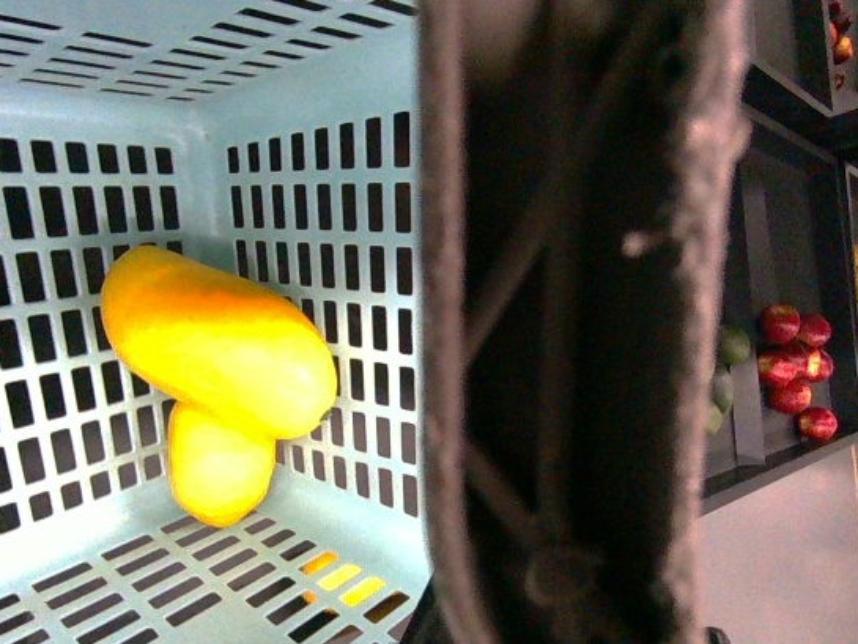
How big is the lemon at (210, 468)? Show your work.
True span ≈ 5.1 cm
Edge pixels: (168, 451), (266, 492)
Span in pixels = √((266 - 168)² + (492 - 451)²) = 106 px
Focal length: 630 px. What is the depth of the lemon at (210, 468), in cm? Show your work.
Depth = focal length × true span / span in pixels = 630 × 5.1 / 106 = 30.3 cm
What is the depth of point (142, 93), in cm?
27.2
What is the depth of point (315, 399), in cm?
27.9
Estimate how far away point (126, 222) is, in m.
0.287
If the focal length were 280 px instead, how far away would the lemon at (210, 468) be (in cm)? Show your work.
Depth = focal length × true span / span in pixels = 280 × 5.1 / 106 = 13.5 cm
